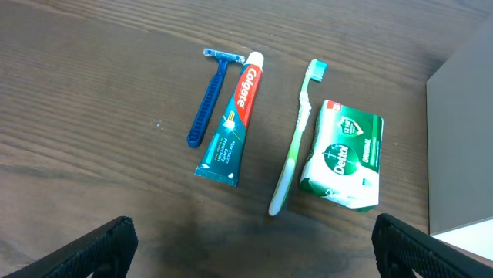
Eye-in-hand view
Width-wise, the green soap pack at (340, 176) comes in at 53 millimetres.
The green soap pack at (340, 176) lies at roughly 186 millimetres from the camera.
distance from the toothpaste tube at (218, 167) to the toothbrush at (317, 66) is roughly 163 millimetres
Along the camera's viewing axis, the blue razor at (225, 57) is 271 millimetres out.
